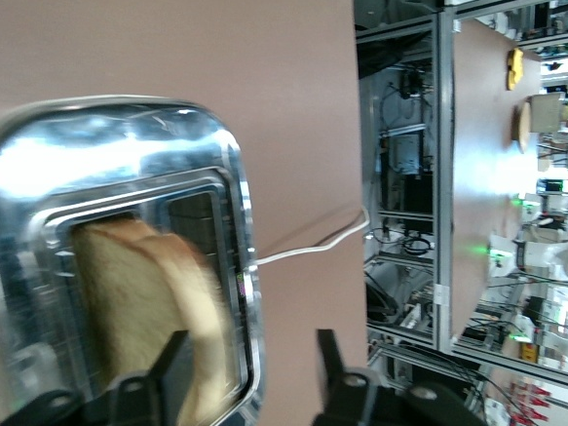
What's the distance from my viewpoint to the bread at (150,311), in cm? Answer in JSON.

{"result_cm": 17.5}

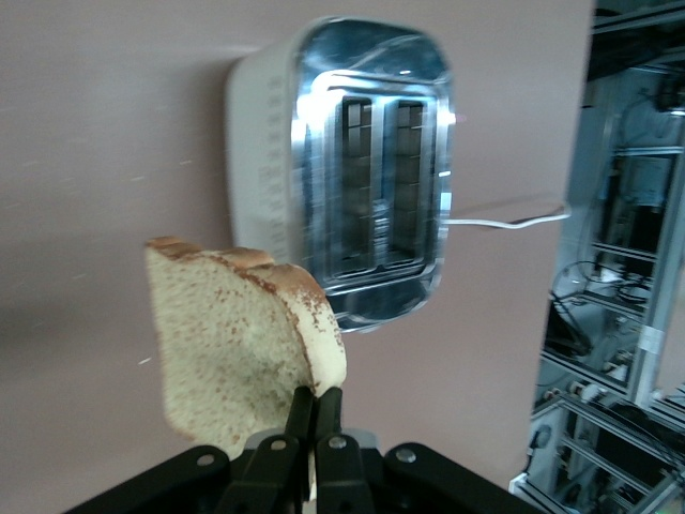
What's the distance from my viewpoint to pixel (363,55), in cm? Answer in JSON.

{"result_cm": 29.6}

